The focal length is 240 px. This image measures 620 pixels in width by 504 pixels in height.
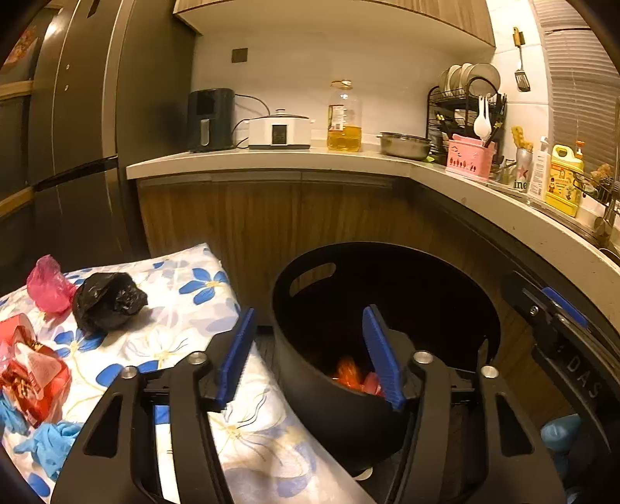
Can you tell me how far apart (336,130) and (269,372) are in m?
0.983

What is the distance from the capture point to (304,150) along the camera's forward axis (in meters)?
0.861

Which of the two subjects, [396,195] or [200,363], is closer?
[200,363]

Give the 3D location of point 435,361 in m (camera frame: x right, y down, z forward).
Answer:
(0.046, 0.039, 0.071)

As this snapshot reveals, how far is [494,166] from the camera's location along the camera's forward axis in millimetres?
757

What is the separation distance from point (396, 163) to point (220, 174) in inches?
21.88

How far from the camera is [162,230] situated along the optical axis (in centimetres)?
78.2

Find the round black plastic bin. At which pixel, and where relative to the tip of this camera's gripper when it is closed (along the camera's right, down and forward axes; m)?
[388,310], offset (0.117, 0.048, 0.199)

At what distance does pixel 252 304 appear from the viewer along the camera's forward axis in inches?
36.88

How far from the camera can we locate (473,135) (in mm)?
733

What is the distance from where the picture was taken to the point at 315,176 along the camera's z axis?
0.715 metres

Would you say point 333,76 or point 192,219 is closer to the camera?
point 192,219

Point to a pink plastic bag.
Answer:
(49, 285)

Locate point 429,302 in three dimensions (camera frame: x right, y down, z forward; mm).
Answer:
(163, 66, 287)

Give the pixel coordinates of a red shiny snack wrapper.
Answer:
[31,372]

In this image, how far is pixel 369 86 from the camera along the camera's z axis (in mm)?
1020

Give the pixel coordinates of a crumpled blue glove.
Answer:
(50,442)

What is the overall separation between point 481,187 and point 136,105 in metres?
1.113

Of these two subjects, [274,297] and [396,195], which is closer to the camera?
[274,297]

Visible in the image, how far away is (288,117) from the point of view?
0.835 m

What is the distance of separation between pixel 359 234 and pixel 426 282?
0.526 m

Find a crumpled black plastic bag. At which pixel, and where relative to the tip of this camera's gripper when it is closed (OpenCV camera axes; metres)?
[109,301], offset (-0.222, 0.018, 0.064)
